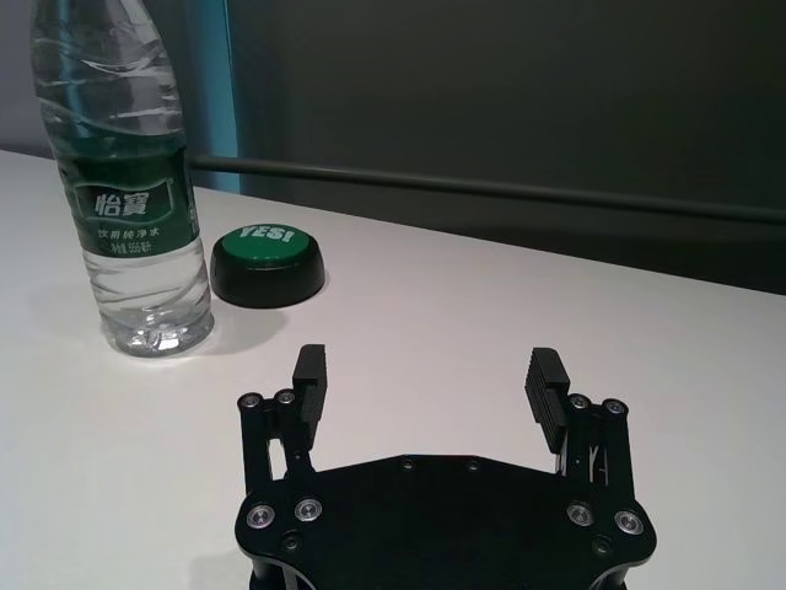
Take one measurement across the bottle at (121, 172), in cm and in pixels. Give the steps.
Physical size ≈ 5.9 cm
Endpoints: (63, 186), (184, 158)
Size in pixels = √((184 - 63)² + (186 - 158)²) = 124 px
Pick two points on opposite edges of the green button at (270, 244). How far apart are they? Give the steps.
Physical size ≈ 6.0 cm
Endpoints: (222, 244), (308, 244)
Size in pixels = 308 - 222 = 86 px
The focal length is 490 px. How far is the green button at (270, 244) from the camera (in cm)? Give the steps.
Distance = focal length × physical size / size in pixels = 490 × 6.0 / 86 = 34.2 cm
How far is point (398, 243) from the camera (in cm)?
44.1
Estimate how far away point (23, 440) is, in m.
0.229
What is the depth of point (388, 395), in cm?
27.3
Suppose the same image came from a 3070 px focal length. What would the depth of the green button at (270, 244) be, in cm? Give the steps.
Distance = focal length × physical size / size in pixels = 3070 × 6.0 / 86 = 214.2 cm
